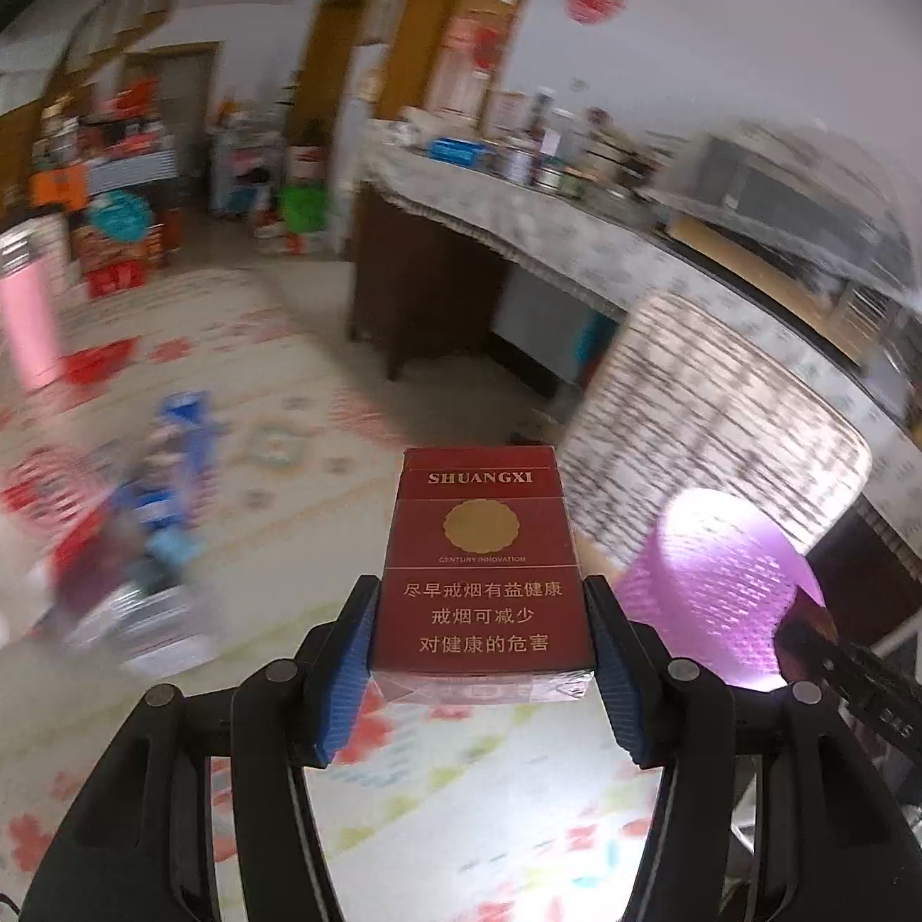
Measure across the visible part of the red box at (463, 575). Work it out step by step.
True span ~ 5.1 cm
Edges: (383, 577), (578, 573)
Span in the image = sqrt((578 - 383)**2 + (577 - 573)**2) = 195 px
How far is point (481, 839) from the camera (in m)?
0.17
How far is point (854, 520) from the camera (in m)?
0.65
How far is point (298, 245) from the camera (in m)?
2.51
